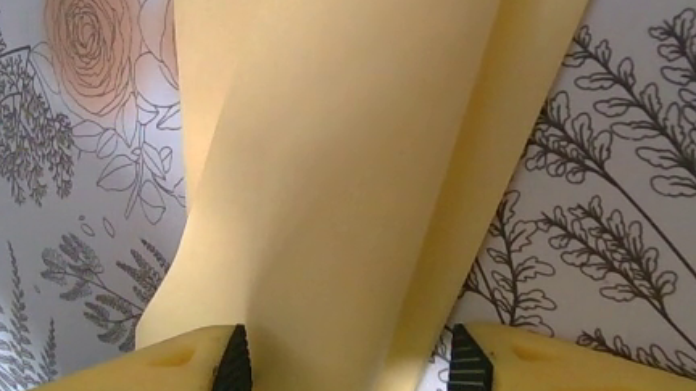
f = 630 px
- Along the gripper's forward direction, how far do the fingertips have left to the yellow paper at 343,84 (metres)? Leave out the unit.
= 0.011
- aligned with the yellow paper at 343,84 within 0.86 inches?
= no
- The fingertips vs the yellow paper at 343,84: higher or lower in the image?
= lower
